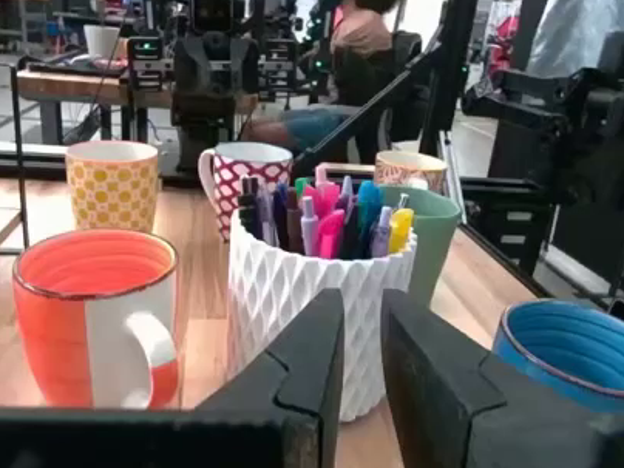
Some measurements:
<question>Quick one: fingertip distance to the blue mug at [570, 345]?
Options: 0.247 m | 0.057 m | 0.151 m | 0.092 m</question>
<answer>0.247 m</answer>
